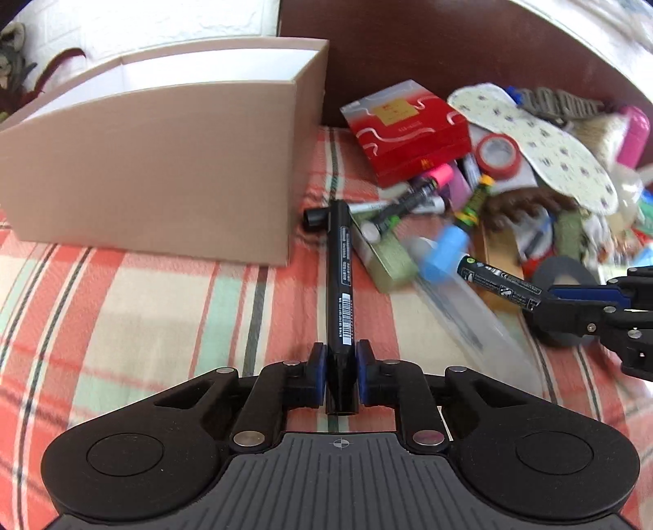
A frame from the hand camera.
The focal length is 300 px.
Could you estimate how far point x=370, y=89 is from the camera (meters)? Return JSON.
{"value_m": 0.336}
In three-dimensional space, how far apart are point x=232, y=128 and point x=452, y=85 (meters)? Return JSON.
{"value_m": 0.339}
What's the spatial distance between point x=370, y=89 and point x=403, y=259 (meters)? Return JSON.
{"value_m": 0.270}
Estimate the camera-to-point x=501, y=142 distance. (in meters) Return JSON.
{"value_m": 0.248}
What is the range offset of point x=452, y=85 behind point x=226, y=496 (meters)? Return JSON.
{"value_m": 0.284}
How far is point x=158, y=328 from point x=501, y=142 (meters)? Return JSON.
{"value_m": 0.327}
